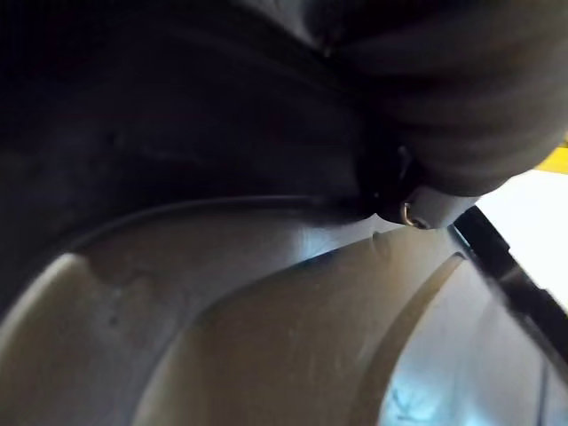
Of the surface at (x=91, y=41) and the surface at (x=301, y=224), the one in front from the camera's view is the surface at (x=91, y=41).
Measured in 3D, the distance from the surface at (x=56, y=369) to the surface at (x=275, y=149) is 8.3 centimetres.
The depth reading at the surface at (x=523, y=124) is 7.1 centimetres.
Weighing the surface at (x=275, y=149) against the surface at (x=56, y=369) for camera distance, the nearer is the surface at (x=56, y=369).
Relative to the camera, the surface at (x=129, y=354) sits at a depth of 7.5 centimetres.
